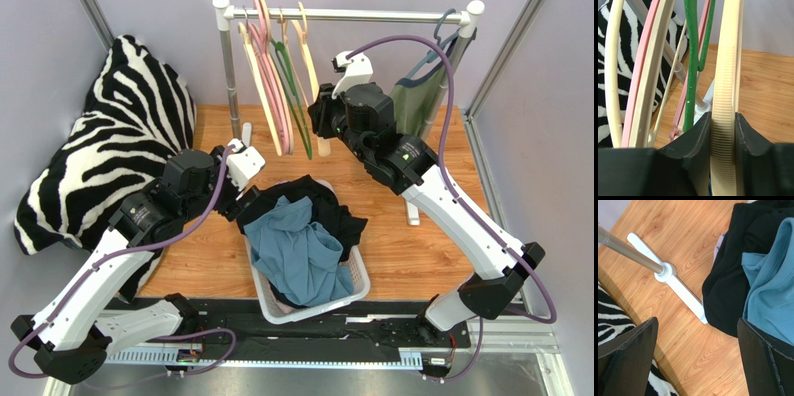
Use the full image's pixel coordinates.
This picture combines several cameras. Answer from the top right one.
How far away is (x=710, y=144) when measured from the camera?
119 mm

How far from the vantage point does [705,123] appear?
0.116 metres

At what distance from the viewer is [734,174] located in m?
0.115

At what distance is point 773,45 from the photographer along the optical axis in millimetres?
601

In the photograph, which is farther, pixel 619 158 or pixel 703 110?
pixel 703 110

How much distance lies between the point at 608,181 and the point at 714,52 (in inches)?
29.11

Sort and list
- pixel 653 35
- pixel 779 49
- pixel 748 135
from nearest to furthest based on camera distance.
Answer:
pixel 748 135 < pixel 653 35 < pixel 779 49

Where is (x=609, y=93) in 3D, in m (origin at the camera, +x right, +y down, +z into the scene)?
(-0.074, -0.004, 0.163)

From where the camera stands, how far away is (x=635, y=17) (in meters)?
0.579

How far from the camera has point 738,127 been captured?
107mm

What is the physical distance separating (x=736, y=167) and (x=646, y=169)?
8.9 cm

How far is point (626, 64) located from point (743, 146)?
0.555 metres

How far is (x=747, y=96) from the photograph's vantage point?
59.0cm

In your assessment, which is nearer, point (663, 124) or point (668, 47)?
point (668, 47)

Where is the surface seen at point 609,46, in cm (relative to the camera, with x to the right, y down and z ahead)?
(-7.6, -4.6, 16.8)

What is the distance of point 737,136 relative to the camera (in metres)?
0.103

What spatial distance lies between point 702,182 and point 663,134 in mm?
561
